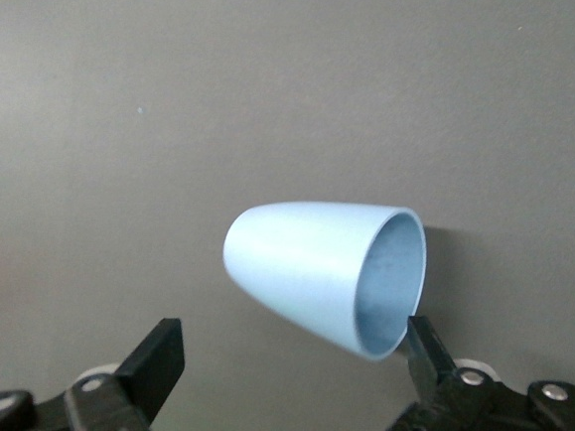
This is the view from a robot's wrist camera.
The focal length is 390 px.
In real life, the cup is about 11.8 cm long.
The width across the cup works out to 7.0 cm.
